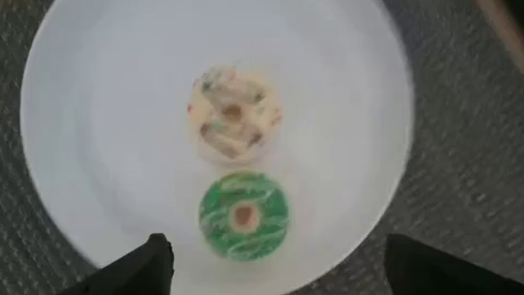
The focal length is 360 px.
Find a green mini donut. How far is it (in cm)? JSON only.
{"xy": [243, 216], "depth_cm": 17.8}
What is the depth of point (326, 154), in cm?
19.2
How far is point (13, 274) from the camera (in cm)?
19.6
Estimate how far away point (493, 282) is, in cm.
7.4
